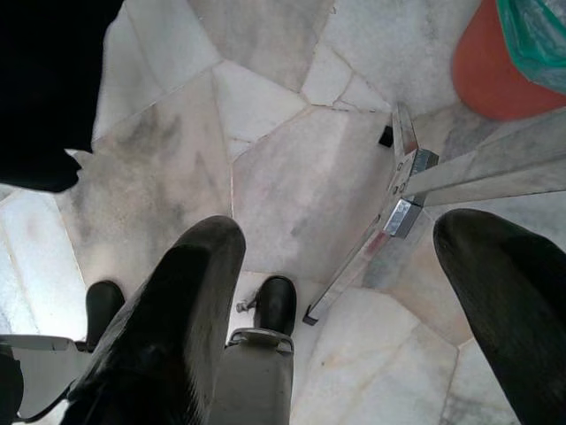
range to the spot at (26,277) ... 26.0 inches
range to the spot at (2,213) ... 26.1 inches
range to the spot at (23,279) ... 26.0 inches
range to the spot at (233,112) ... 25.2 inches
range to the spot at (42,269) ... 25.9 inches
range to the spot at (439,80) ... 24.2 inches
